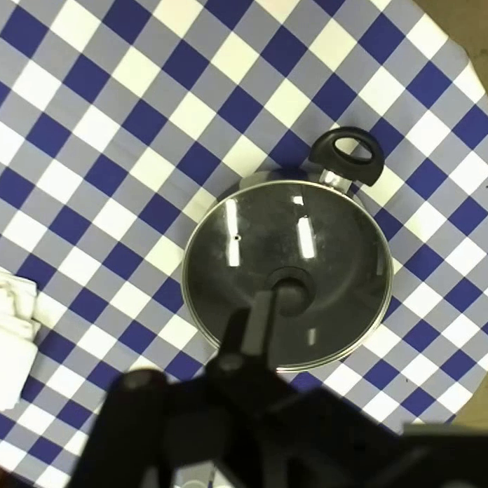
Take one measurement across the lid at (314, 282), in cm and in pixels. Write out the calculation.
True size ≈ 24.5 cm
Endpoints: (194, 232), (384, 311)
Apparent size = sqrt((384 - 194)^2 + (311 - 232)^2) = 206 px
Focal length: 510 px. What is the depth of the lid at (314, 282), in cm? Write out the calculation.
Distance from the camera = focal length * true size / apparent size = 510 * 24.5 / 206 = 60.7 cm
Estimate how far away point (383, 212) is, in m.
0.690
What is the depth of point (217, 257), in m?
0.631
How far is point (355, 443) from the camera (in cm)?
8.5
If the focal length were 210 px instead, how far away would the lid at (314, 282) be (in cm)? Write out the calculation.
Distance from the camera = focal length * true size / apparent size = 210 * 24.5 / 206 = 25.0 cm
